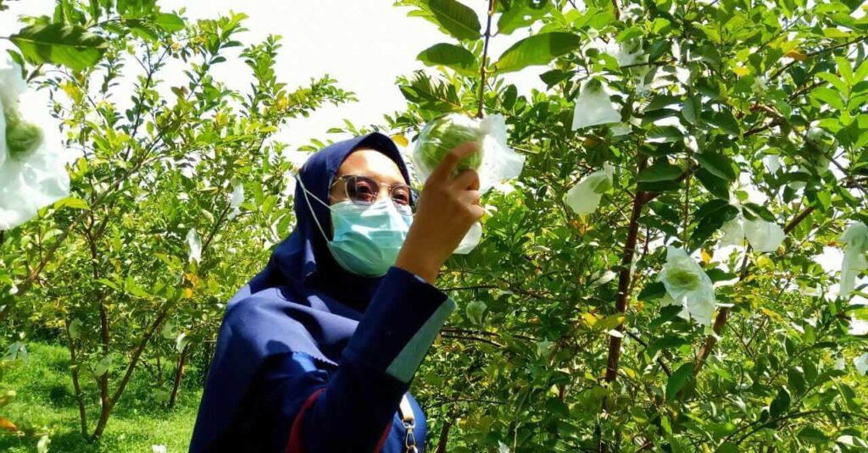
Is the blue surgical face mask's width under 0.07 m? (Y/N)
N
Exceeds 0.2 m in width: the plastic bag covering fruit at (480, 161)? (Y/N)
N
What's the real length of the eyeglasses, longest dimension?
0.14 m
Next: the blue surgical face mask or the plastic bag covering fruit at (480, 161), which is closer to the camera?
The plastic bag covering fruit
